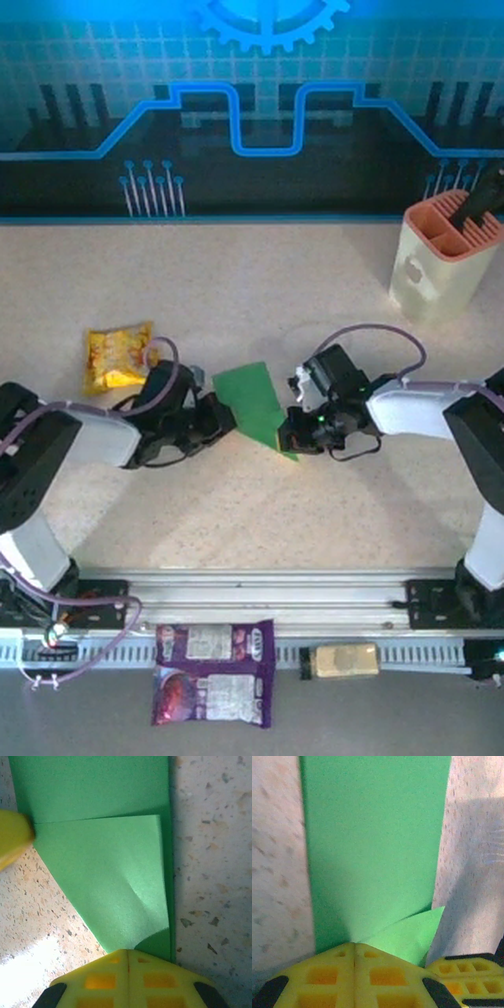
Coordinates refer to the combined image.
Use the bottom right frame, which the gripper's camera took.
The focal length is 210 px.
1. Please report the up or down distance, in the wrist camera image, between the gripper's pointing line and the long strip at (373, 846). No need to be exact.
up: 4 centimetres
